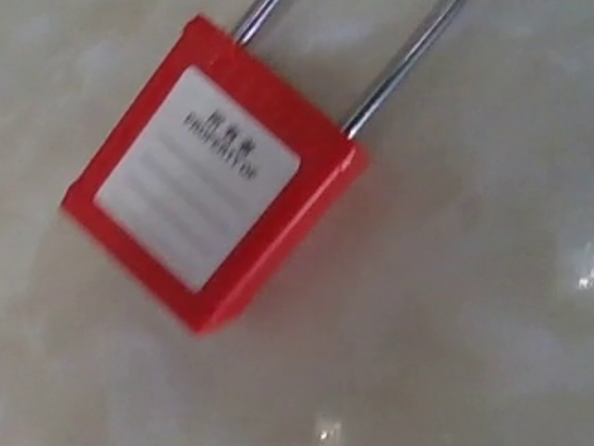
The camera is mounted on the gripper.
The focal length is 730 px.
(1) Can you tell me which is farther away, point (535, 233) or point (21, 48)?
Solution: Point (21, 48)
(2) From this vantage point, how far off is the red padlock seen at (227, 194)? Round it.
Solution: Approximately 13 cm
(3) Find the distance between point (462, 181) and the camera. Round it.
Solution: Approximately 14 cm
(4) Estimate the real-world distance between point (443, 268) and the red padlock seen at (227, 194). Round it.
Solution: Approximately 4 cm
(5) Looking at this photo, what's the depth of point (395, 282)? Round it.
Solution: Approximately 14 cm
